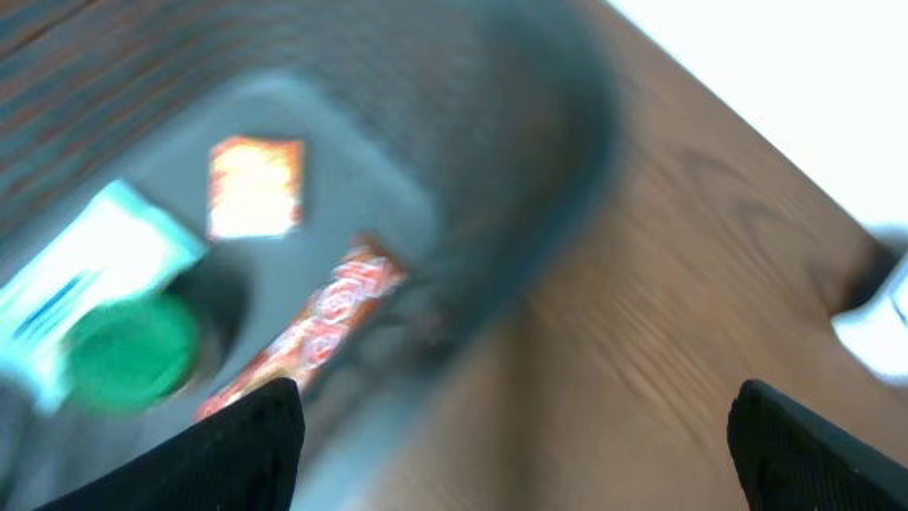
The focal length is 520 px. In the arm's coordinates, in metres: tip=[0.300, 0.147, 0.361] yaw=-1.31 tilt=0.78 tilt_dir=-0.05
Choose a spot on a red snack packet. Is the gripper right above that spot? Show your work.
Red snack packet: at (369, 273)
Where the gripper would land: (380, 378)
Offset right in the picture ≈ -0.018 m
Offset up in the picture ≈ 0.081 m
Picture right, in the arm's axes = (cos(yaw), sin(yaw)) = (cos(-1.31), sin(-1.31)) = (0.258, -0.966)
Picture up, in the arm's axes = (-sin(yaw), cos(yaw)) = (0.966, 0.258)
Move = offset right * picture right + offset up * picture up = -0.018 * (0.258, -0.966) + 0.081 * (0.966, 0.258) = (0.074, 0.038) m
Goal = tip + move = (0.300, 0.147) + (0.074, 0.038) = (0.374, 0.185) m
Length of the move = sqrt(0.074^2 + 0.038^2) = 0.083 m
Lined up (within 0.02 m)? 0.083 >= 0.02, so no
